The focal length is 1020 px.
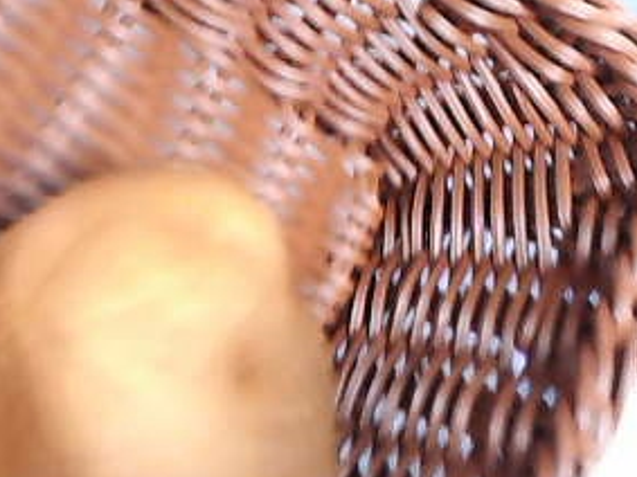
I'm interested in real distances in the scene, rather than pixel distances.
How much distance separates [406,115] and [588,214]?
5.2 centimetres

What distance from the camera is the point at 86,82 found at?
0.742ft

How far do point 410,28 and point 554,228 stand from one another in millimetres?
57

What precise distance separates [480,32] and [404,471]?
0.328 feet

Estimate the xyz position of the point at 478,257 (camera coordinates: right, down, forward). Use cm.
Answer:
(3.7, 0.4, 23.9)

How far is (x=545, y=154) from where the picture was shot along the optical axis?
0.239m

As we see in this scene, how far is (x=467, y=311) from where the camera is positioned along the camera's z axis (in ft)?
0.772

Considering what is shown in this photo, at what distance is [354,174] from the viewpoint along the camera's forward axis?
0.261 metres

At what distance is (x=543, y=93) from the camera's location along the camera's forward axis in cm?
23.6

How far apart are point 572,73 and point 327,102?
6.0 cm

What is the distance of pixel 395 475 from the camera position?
0.757 ft

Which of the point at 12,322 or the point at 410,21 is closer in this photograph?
the point at 12,322

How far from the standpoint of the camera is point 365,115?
0.256 metres

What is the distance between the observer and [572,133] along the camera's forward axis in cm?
23.7

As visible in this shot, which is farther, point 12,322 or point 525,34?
point 525,34

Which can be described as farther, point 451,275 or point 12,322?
point 451,275

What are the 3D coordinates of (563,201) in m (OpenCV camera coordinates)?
(0.055, -0.008, 0.231)
